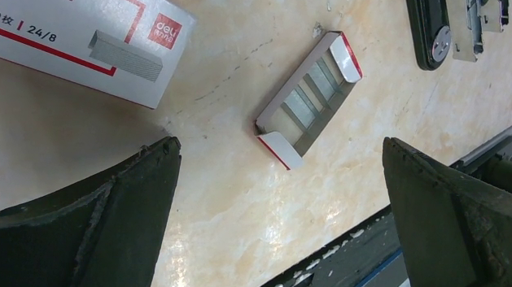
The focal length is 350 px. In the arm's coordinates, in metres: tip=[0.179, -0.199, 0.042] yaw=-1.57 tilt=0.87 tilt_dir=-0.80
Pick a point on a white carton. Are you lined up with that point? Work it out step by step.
White carton: at (52, 13)
Going straight down, the gripper lands at: (235, 124)
Offset right in the picture ≈ -0.071 m
Offset up in the picture ≈ 0.057 m
Picture right, in the arm's axes = (cos(yaw), sin(yaw)) = (cos(-1.57), sin(-1.57)) = (0.001, -1.000)
Picture up, in the arm's axes = (-sin(yaw), cos(yaw)) = (1.000, 0.001)
Move = offset right × picture right + offset up × picture up = -0.071 × (0.001, -1.000) + 0.057 × (1.000, 0.001) = (0.057, 0.071) m
Goal = tip + move = (0.179, -0.199) + (0.057, 0.071) = (0.236, -0.128) m
Distance to move = √(0.057² + 0.071²) = 0.091 m
Lined up (within 0.02 m)? 0.091 ≥ 0.02, so no
